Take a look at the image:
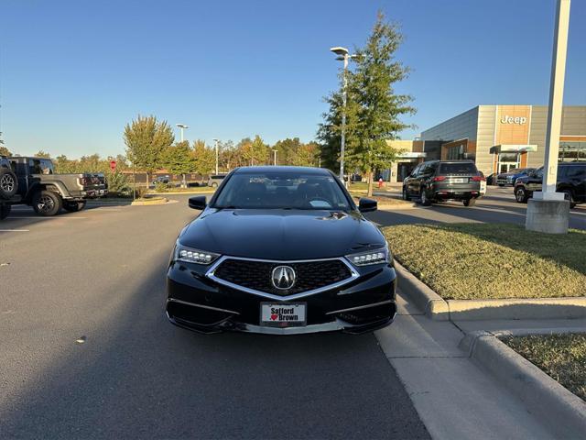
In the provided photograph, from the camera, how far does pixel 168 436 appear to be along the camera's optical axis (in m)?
2.41

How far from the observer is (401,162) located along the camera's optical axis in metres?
66.6

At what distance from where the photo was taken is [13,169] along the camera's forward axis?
14188 mm

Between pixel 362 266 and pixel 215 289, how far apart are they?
3.76 feet

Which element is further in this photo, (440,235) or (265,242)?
(440,235)

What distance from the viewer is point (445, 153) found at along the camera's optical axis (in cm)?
6266

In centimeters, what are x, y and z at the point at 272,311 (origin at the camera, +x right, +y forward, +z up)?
(-15, 307, -67)

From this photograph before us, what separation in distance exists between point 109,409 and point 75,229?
9981 millimetres

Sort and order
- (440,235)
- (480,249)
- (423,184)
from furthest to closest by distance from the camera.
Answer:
(423,184)
(440,235)
(480,249)

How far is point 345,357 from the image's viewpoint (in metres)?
3.46

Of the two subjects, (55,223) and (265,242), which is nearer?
(265,242)

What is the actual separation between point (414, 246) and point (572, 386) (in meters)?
4.37

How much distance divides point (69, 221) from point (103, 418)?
1245 centimetres

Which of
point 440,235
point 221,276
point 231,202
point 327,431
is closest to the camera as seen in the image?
point 327,431

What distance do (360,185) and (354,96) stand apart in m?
24.0

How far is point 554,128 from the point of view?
8.05 metres

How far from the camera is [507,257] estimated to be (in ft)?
19.1

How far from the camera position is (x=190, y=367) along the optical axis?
3.27m

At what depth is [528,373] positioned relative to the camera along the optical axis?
284cm

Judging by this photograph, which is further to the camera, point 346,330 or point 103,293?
point 103,293

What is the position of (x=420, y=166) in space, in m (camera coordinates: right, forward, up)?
(5.93, 19.44, 2.49)

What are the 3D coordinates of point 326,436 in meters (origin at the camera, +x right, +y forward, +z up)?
(0.19, 2.43, -1.26)

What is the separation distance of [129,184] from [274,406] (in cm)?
2554
